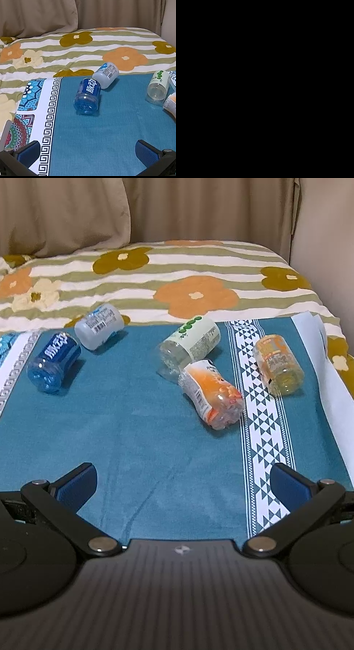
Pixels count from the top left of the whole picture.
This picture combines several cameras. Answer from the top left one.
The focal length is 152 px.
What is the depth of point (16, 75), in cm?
88.3
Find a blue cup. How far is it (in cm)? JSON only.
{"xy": [87, 96], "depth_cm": 37.9}
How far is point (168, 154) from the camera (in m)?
0.089
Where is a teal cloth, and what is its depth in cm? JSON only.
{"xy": [100, 139], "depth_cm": 36.3}
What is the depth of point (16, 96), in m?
0.764
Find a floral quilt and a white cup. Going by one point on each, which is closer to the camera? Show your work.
Floral quilt: pixel (70, 52), depth ≈ 101.7 cm
White cup: pixel (106, 75), depth ≈ 44.0 cm
Comparison: 44.0 < 101.7
Closer: white cup
